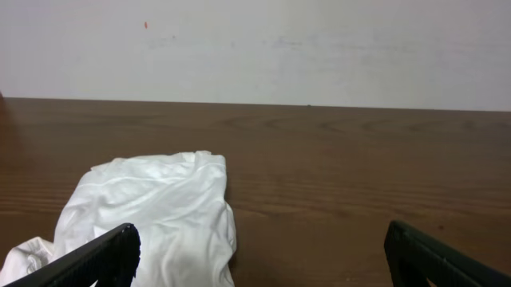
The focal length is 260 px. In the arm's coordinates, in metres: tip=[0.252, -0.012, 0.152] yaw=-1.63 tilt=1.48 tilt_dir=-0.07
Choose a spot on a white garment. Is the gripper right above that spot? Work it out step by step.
White garment: at (153, 191)
Spot straight below the gripper: below the picture
Error right in the picture ≈ -0.104 m
Error up in the picture ≈ 0.149 m
Picture right, in the arm's axes = (cos(yaw), sin(yaw)) = (cos(-1.63), sin(-1.63)) = (-0.059, -0.998)
Picture up, in the arm's axes = (-sin(yaw), cos(yaw)) = (0.998, -0.059)
Move = error right · picture right + error up · picture up = -0.104 · (-0.059, -0.998) + 0.149 · (0.998, -0.059) = (0.155, 0.095) m
New position = tip + move = (0.252, -0.012) + (0.155, 0.095) = (0.407, 0.083) m
Distance to move = √(0.155² + 0.095²) = 0.182 m
Lined up (within 0.02 m)? 0.182 ≥ 0.02, so no
